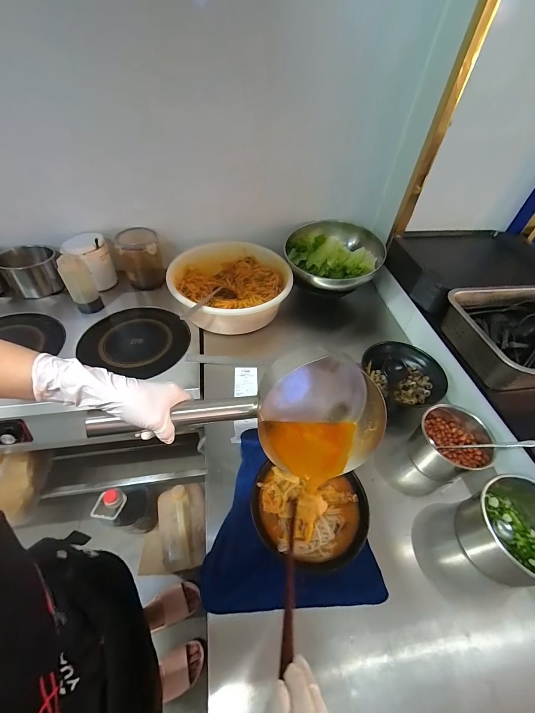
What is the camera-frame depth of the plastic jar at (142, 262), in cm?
92.9
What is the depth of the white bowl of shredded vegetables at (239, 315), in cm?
89.1
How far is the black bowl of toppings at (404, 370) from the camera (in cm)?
71.8
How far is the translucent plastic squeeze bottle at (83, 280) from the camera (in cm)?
82.8
